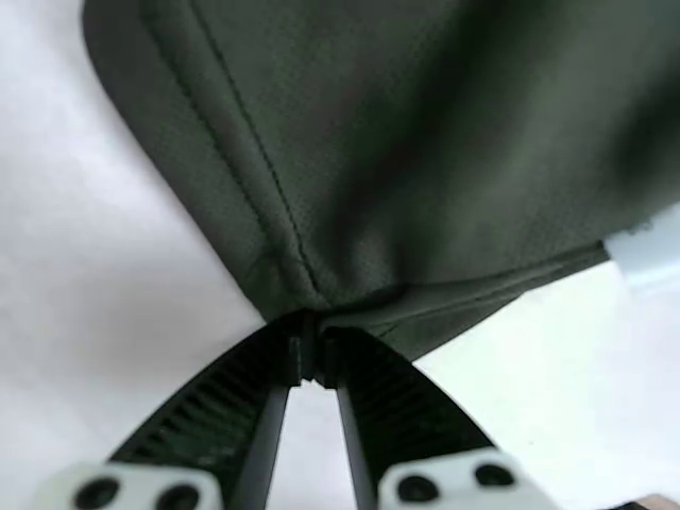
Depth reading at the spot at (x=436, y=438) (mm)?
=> About 82 millimetres
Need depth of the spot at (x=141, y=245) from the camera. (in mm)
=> About 107 millimetres
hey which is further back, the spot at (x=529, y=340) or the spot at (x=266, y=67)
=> The spot at (x=529, y=340)
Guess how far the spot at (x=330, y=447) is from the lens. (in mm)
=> About 139 millimetres
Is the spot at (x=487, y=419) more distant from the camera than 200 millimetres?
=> Nope
